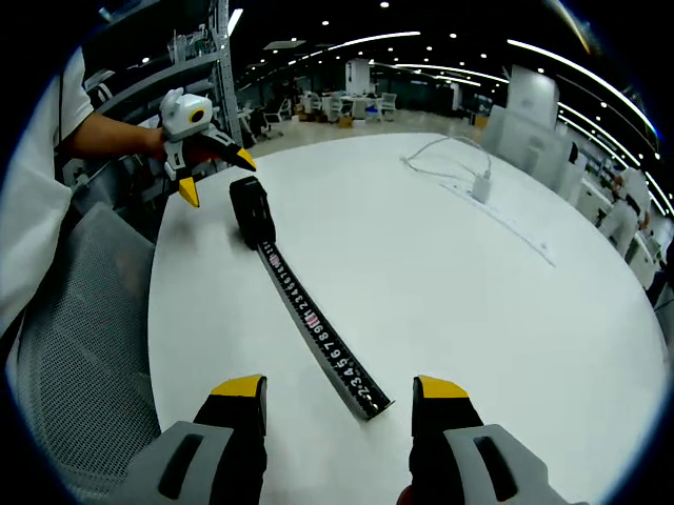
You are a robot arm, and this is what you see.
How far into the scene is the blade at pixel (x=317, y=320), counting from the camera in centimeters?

approximately 19.9 cm

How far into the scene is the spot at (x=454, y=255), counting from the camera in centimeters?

approximately 27.4 cm

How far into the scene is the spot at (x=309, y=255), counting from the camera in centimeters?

approximately 27.5 cm

